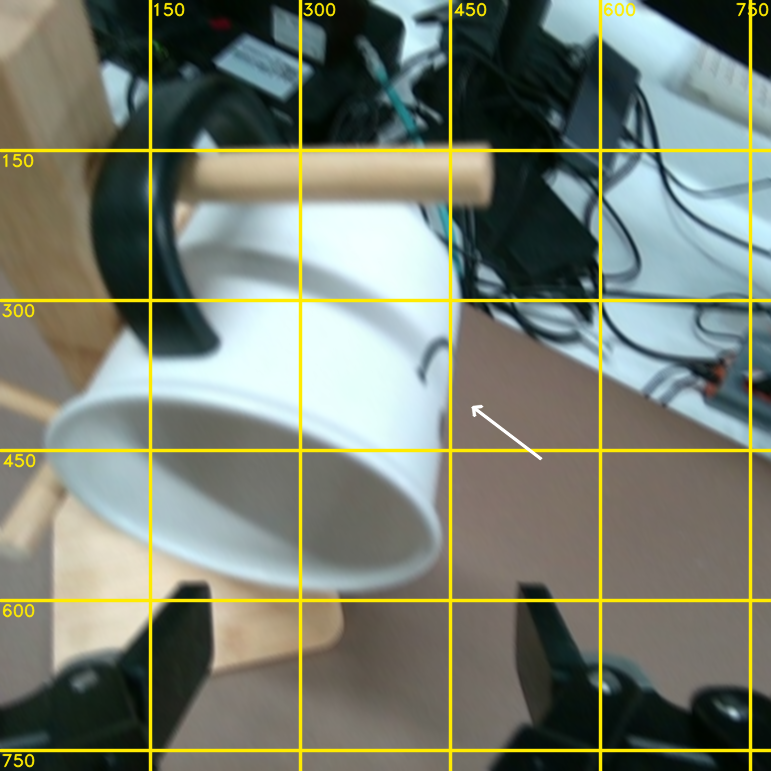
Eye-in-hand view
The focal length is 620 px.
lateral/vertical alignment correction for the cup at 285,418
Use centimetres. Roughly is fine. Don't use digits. one centimetre left; six centimetres up
